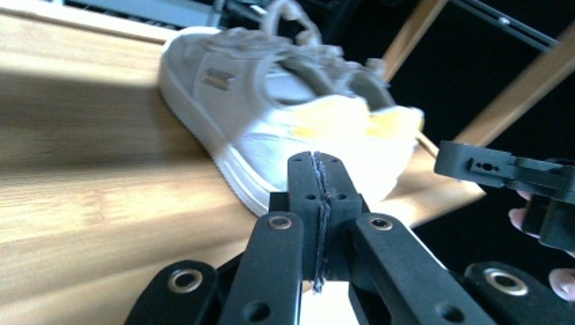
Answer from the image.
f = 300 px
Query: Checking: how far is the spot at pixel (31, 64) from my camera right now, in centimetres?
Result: 16.1 centimetres
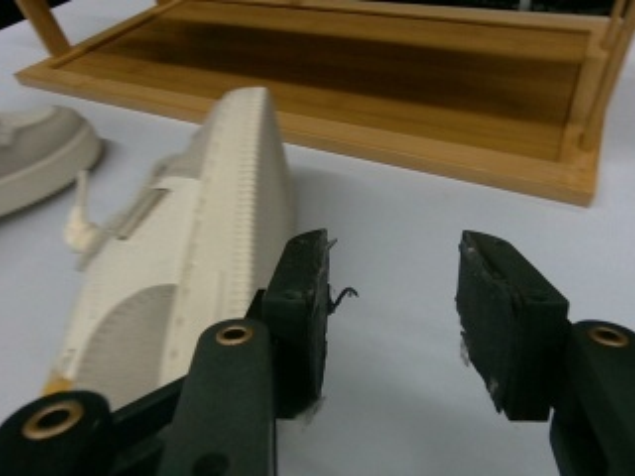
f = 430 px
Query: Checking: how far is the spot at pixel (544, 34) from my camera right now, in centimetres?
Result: 33.8 centimetres
